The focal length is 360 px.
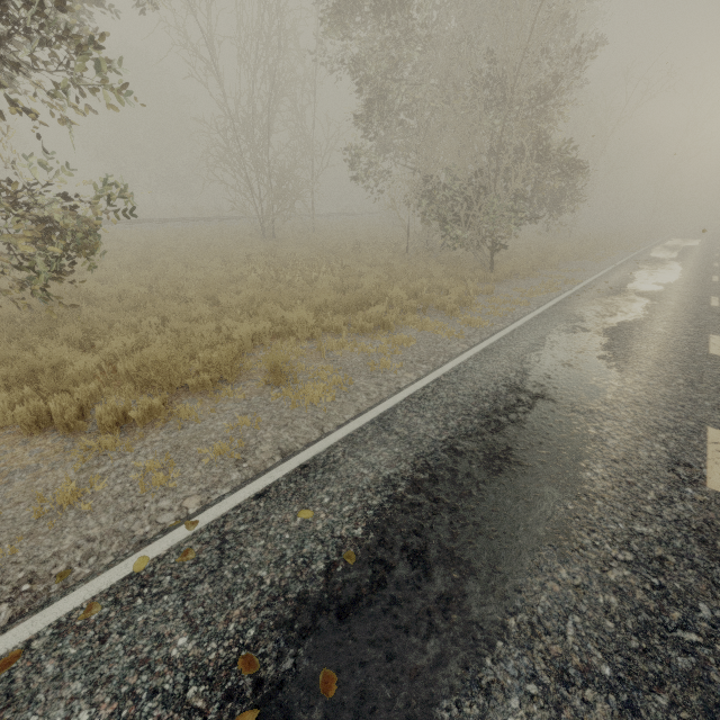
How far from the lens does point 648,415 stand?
503 cm

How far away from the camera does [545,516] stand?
339 cm

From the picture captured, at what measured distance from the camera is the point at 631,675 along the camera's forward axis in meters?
2.27

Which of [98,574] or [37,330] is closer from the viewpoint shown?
[98,574]

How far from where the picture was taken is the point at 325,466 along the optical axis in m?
4.06

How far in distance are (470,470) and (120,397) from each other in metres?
5.29

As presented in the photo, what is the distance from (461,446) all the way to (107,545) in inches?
148

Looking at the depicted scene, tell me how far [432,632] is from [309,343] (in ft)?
19.7

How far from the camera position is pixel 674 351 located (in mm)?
7223

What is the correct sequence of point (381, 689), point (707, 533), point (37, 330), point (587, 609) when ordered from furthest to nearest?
point (37, 330) → point (707, 533) → point (587, 609) → point (381, 689)

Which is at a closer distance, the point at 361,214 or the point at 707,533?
the point at 707,533

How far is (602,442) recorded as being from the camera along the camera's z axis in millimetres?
4449

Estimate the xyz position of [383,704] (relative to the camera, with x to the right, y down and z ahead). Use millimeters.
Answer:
(136, 2026, 2115)

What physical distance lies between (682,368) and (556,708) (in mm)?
6669

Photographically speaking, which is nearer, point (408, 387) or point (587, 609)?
point (587, 609)

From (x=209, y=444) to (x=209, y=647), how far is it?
255 cm

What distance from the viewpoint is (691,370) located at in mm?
6414

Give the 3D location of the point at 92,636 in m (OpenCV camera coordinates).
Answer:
(-1.83, 1.89, 2.46)

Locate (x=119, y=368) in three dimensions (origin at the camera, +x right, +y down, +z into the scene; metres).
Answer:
(-3.91, 0.14, 5.86)

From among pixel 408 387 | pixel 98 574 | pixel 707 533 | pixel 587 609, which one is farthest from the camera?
pixel 408 387

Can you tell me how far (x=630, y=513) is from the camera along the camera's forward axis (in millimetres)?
3443
